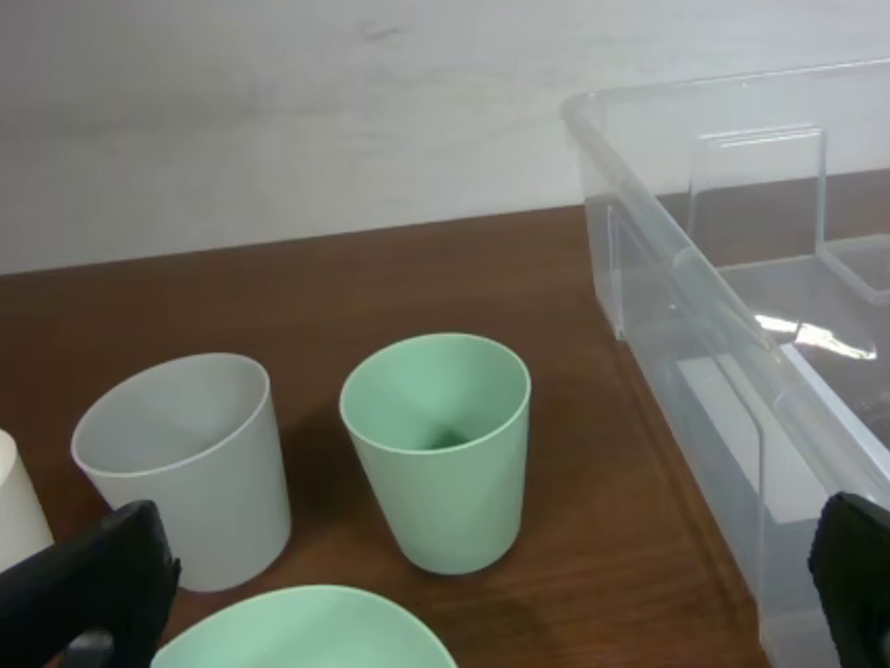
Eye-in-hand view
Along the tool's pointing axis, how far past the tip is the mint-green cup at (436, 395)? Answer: About 0.192 m
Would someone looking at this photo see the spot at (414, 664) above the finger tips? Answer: No
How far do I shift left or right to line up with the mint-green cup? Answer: 0.030 m left
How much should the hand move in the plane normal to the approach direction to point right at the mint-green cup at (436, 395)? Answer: 0.030 m left / 0.108 m down
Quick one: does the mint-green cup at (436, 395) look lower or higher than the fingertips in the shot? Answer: Higher
